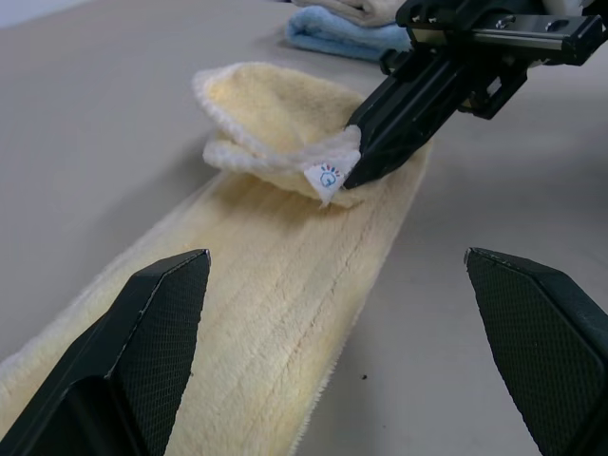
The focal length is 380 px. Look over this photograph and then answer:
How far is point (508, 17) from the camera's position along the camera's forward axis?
0.145 m

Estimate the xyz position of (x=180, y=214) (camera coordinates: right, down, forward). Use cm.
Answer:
(-6.9, -0.9, 21.0)

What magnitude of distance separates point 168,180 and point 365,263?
139 millimetres

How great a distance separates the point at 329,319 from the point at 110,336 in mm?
98

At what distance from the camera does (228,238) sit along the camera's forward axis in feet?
0.601

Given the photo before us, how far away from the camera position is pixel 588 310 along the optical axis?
0.066m

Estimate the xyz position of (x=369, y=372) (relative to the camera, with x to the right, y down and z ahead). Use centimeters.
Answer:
(2.4, 5.4, 14.0)

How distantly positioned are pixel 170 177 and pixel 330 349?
15.8 centimetres

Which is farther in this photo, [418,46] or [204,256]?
[418,46]

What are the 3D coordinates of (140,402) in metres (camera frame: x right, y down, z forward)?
(-0.028, 0.029, 0.063)

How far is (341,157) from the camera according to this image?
164mm

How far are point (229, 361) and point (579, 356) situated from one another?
106 millimetres

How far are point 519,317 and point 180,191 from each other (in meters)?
0.196

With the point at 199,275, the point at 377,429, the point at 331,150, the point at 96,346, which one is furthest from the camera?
the point at 331,150

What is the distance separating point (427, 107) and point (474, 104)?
2.7cm

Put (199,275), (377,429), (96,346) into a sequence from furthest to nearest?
(377,429)
(199,275)
(96,346)

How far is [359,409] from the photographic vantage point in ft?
0.430

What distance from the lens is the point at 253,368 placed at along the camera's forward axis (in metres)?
0.132

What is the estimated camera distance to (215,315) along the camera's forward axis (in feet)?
0.486

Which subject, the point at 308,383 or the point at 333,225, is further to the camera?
the point at 333,225

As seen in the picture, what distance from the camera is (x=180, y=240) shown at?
19.1 centimetres

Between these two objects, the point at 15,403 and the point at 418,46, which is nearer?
the point at 15,403

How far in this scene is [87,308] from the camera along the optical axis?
16.3 cm
